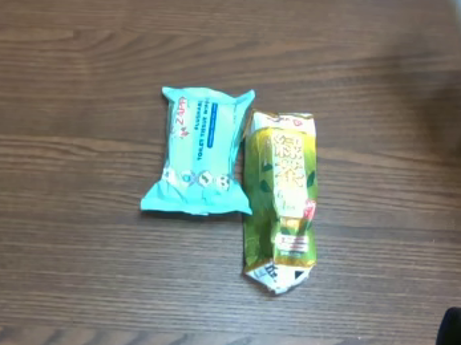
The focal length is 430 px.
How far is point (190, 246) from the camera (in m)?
0.350
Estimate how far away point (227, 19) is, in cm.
44.8
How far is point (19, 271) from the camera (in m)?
0.337
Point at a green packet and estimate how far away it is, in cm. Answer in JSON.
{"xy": [282, 186], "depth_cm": 32.0}
